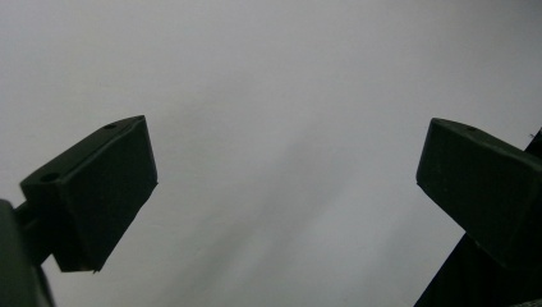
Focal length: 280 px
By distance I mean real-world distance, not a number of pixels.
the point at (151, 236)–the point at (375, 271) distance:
128 millimeters
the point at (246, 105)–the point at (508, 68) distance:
225 millimeters
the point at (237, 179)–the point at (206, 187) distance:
19 millimeters
